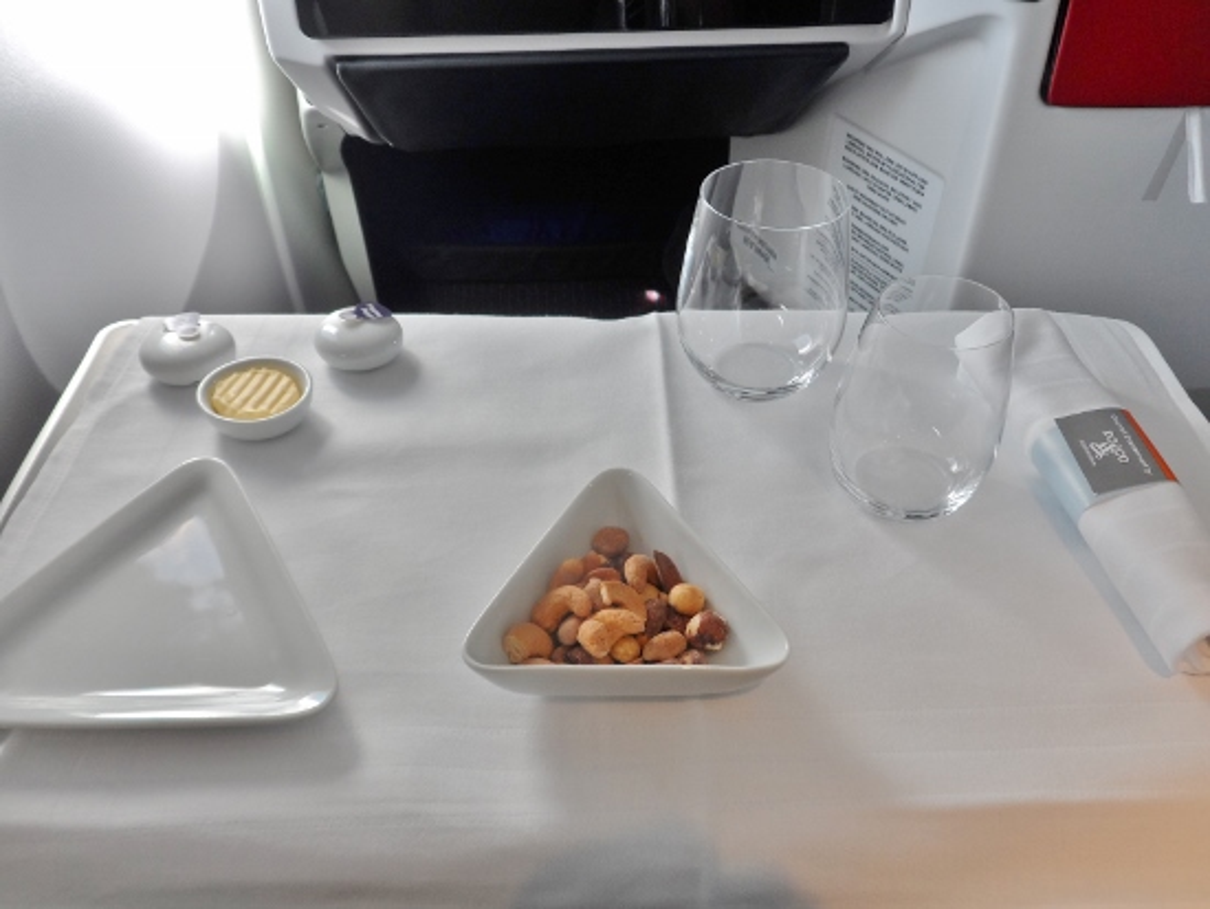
Determine the physical width of the triangular white plate seen at (645, 538).
(a) 5.8 inches
(b) 4.1 inches

(b) 4.1 inches

Is the breadth of the glass tumbler seen at (922, 397) smaller than 1 inch?
(a) Yes
(b) No

(b) No

how wide would u say the wine glass seen at (764, 278) is
(a) 5.2 inches
(b) 1.7 inches
(c) 9.1 inches
(d) 3.0 inches

(d) 3.0 inches

Along whichever side is longest, how long is the pat of butter?
(a) 0.8 inches
(b) 3.1 inches
(c) 1.5 inches
(d) 6.2 inches

(c) 1.5 inches

How far off is the glass tumbler seen at (922, 397) from whoever took this picture?
(a) 23.1 inches
(b) 14.2 inches

(a) 23.1 inches

